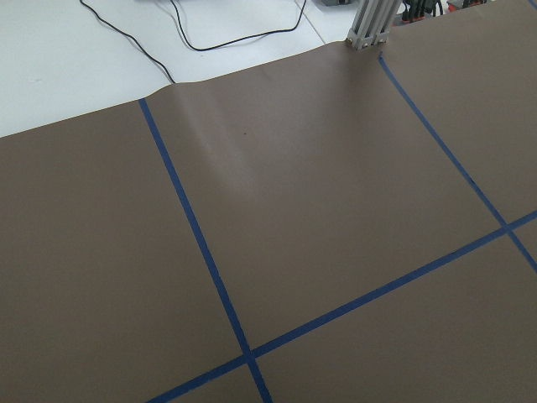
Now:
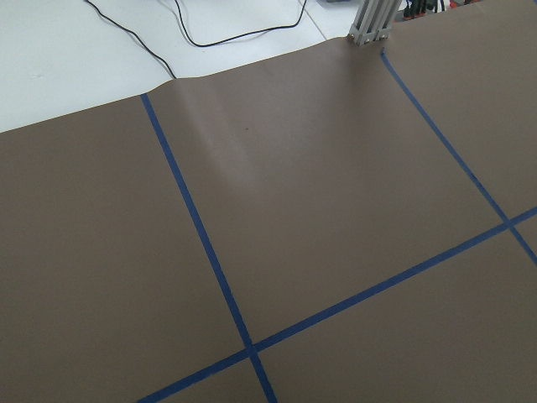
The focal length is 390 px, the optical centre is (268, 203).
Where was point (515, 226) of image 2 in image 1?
[514, 230]
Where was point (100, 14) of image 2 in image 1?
[99, 19]
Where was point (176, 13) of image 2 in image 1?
[175, 17]
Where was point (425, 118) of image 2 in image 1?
[424, 123]
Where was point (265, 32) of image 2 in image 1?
[263, 36]
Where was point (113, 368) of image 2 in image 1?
[111, 374]
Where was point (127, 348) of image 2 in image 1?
[125, 354]
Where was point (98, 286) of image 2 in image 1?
[96, 292]
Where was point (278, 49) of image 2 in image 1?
[276, 53]
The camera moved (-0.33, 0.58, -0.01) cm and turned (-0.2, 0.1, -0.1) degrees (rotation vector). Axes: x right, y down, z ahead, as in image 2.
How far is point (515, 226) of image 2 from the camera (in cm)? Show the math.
Same point in image 1: (514, 230)
Lens distortion: small
Corrected for the turn = (514, 230) rotated by (0.2, -0.1, 0.1) degrees = (513, 229)
Shift in y = 229 - 226 = 3 px, too small to triangulate
Depth by eye ≈ 55.1 cm
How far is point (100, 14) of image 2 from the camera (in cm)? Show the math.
Same point in image 1: (99, 19)
Lens distortion: small
Corrected for the turn = (99, 19) rotated by (0.2, -0.1, 0.1) degrees = (98, 17)
Shift in y = 17 - 14 = 3 px, too small to triangulate
Depth by eye ≈ 79.1 cm
